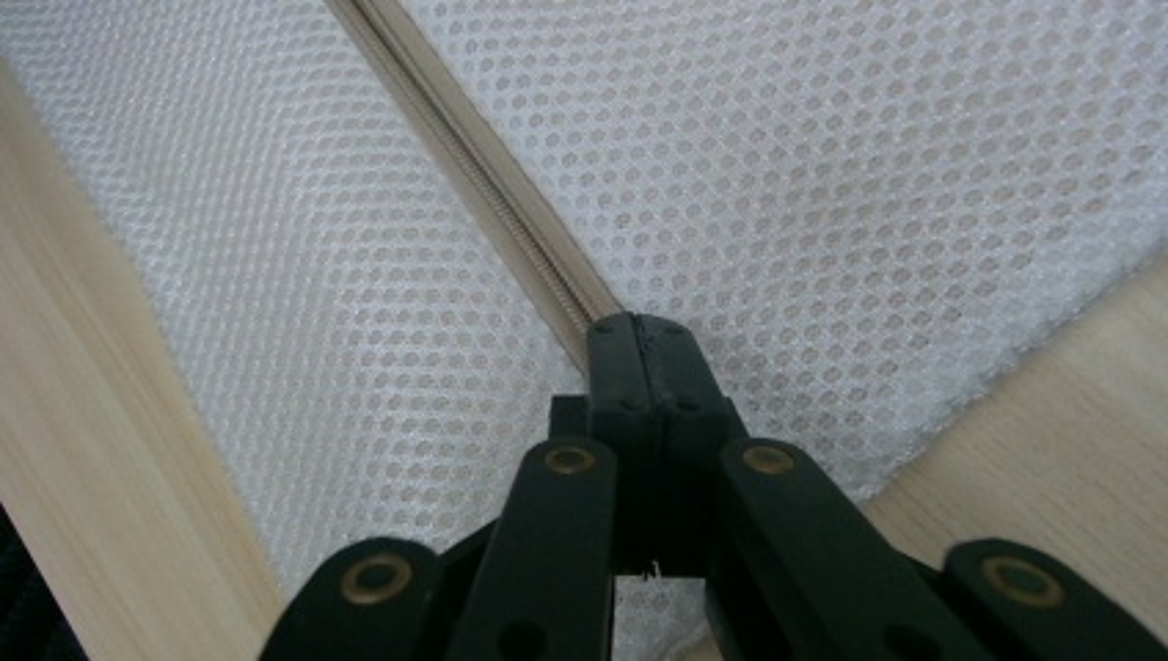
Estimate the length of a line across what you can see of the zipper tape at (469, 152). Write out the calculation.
Actual size: about 1.4 cm
Opposite edges: (454, 185), (506, 149)
Size in pixels = sqrt((506 - 454)^2 + (185 - 149)^2) = 63 px
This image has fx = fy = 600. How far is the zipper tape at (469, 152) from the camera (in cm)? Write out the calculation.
Depth = focal length * actual size / size in pixels = 600 * 1.4 / 63 = 13.3 cm
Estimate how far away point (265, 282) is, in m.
0.136
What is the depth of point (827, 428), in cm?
8.8
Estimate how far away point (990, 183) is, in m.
0.101
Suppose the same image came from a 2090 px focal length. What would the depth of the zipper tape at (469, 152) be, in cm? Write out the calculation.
Depth = focal length * actual size / size in pixels = 2090 * 1.4 / 63 = 46.4 cm
